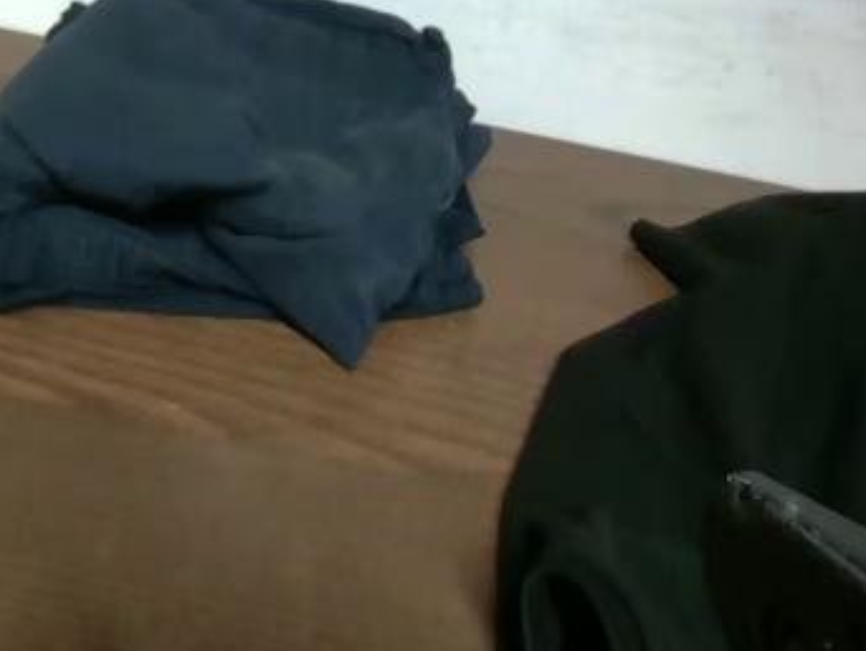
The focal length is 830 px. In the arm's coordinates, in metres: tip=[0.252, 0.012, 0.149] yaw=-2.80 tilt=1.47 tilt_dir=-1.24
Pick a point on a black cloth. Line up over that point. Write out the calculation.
Black cloth: at (229, 150)
Going straight down, the gripper lands: below the picture
Offset right in the picture ≈ -0.025 m
Offset up in the picture ≈ 0.246 m
Picture right, in the arm's axes = (cos(yaw), sin(yaw)) = (cos(-2.80), sin(-2.80)) = (-0.942, -0.335)
Picture up, in the arm's axes = (-sin(yaw), cos(yaw)) = (0.335, -0.942)
Move = offset right × picture right + offset up × picture up = -0.025 × (-0.942, -0.335) + 0.246 × (0.335, -0.942) = (0.106, -0.223) m
Goal = tip + move = (0.252, 0.012) + (0.106, -0.223) = (0.358, -0.211) m
Distance to move = √(0.106² + (-0.223)²) = 0.247 m
Lined up before moving (within 0.02 m)? 0.247 ≥ 0.02, so no
